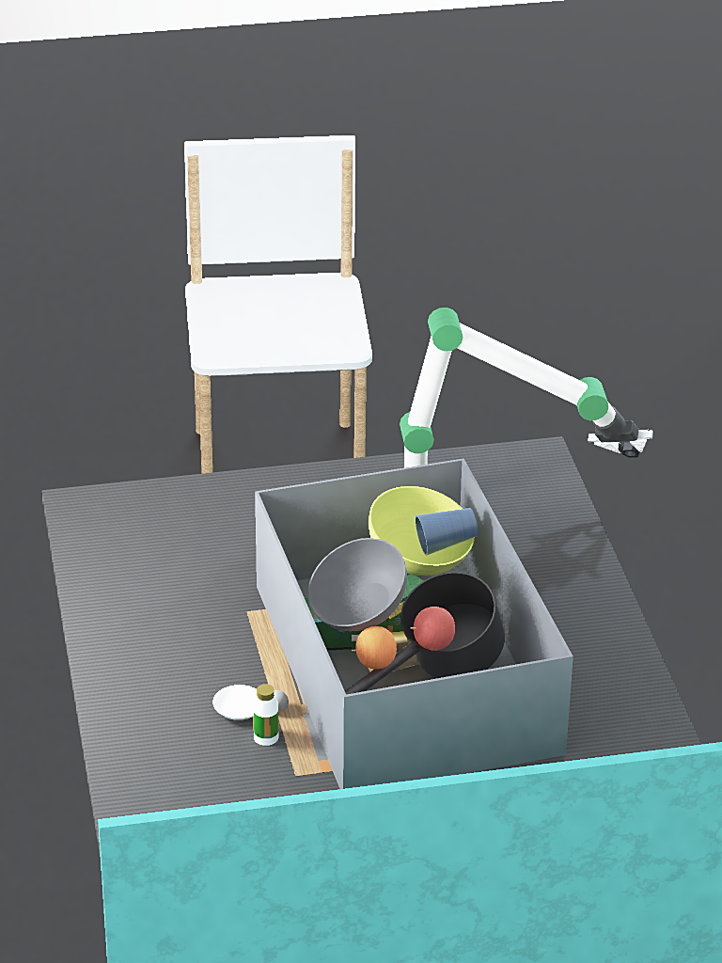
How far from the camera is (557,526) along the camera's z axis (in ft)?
16.621

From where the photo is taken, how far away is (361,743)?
14.354 ft

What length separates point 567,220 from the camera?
7.812 m

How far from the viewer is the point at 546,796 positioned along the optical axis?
4207 mm

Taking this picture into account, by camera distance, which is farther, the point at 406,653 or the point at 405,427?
the point at 405,427

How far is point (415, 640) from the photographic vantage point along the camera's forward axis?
4657 mm

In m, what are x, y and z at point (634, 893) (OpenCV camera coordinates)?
(0.457, 0.689, 4.377)

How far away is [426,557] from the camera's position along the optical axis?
4793 millimetres

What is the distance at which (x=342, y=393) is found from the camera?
685.0cm

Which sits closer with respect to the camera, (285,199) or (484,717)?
(484,717)

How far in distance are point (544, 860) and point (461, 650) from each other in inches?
16.53

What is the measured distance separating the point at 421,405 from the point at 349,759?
32.58 inches

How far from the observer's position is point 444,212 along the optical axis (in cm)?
784.6

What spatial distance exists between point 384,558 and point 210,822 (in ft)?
2.286

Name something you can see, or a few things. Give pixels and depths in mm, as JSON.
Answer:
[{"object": "cup", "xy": [445, 528], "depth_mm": 4703}, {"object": "pot", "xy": [470, 629], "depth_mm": 4646}]

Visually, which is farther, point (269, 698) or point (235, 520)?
point (235, 520)

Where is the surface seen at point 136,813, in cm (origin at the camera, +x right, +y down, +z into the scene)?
(-37.7, 55.7, 439.5)

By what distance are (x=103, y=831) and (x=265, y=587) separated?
856 millimetres
